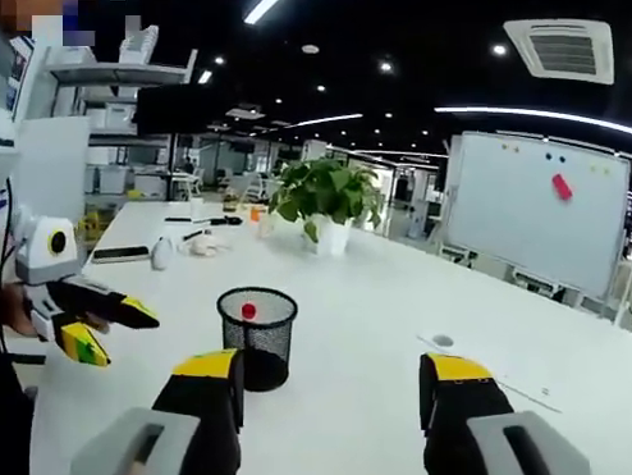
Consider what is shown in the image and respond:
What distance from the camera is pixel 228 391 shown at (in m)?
0.072

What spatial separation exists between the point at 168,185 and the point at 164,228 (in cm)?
103.5

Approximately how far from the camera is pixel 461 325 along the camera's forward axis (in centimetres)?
48.5

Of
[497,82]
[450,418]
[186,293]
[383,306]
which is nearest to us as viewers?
[450,418]

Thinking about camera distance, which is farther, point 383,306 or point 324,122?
point 324,122

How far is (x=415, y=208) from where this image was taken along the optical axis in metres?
4.649

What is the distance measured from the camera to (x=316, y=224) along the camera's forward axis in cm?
82.5

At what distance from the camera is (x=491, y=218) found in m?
1.089

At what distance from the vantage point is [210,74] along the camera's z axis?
3.806 meters

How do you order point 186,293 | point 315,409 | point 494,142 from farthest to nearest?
point 494,142, point 186,293, point 315,409

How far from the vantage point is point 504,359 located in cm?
35.9

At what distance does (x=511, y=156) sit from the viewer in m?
0.980

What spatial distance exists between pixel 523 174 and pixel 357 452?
126.2 cm

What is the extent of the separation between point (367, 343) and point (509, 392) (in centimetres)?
24.9

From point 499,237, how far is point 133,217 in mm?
1685

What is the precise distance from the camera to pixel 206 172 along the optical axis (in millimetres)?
4963

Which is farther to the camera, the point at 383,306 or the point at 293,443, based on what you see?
the point at 383,306

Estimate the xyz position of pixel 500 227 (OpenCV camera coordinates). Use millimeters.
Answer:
(863, -48, 1052)

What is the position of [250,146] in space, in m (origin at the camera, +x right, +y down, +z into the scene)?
(-1.321, -1.814, 5.089)

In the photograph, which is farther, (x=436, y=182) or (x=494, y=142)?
(x=436, y=182)

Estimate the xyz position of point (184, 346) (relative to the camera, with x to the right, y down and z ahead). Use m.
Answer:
(-0.184, 0.151, 0.324)

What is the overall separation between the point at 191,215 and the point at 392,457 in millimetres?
1197

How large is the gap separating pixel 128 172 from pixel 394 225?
13.940 feet
